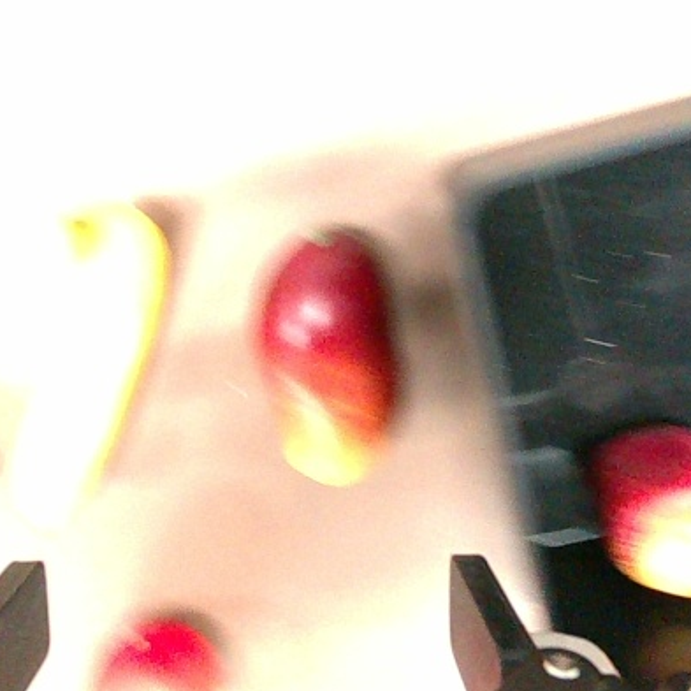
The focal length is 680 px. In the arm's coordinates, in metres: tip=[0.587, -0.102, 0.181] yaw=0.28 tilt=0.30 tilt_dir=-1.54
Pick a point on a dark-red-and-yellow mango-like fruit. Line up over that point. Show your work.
Dark-red-and-yellow mango-like fruit: pixel (329, 350)
Spot straight below the gripper: (292, 349)
Gap right in the image ≈ 0.016 m
Gap up in the image ≈ 0.001 m
Image right, in the arm's axes = (cos(yaw), sin(yaw)) = (cos(0.28), sin(0.28)) = (0.961, 0.276)
Image up, in the arm's axes = (-sin(yaw), cos(yaw)) = (-0.276, 0.961)
Move = gap right × image right + gap up × image up = 0.016 × (0.961, 0.276) + 0.001 × (-0.276, 0.961) = (0.015, 0.005) m
Goal = tip + move = (0.587, -0.102) + (0.015, 0.005) = (0.602, -0.097) m
Distance to move = √(0.015² + 0.005²) = 0.016 m
Lined up already (within 0.02 m)? 0.016 < 0.02, so yes
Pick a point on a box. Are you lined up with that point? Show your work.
Box: pixel (677, 255)
Spot straight below the gripper: (292, 349)
Gap right in the image ≈ 0.177 m
Gap up in the image ≈ 0.025 m
Image right, in the arm's axes = (cos(yaw), sin(yaw)) = (cos(0.28), sin(0.28)) = (0.961, 0.276)
Image up, in the arm's axes = (-sin(yaw), cos(yaw)) = (-0.276, 0.961)
Move = gap right × image right + gap up × image up = 0.177 × (0.961, 0.276) + 0.025 × (-0.276, 0.961) = (0.163, 0.073) m
Goal = tip + move = (0.587, -0.102) + (0.163, 0.073) = (0.750, -0.029) m
Distance to move = √(0.163² + 0.073²) = 0.179 m
Lined up (within 0.02 m)? 0.179 ≥ 0.02, so no
